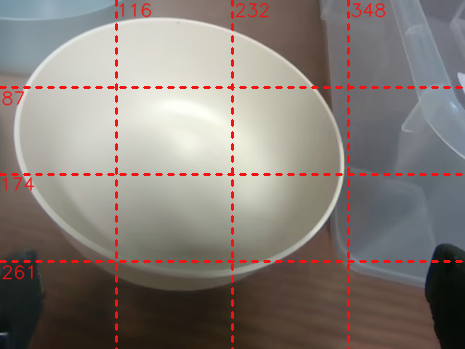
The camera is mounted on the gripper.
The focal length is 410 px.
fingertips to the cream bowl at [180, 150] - 183 millimeters
